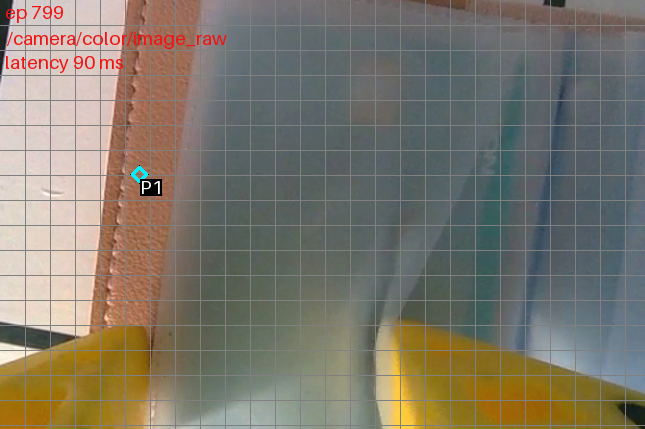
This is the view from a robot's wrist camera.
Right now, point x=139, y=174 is 4 centimeters from the gripper tips.
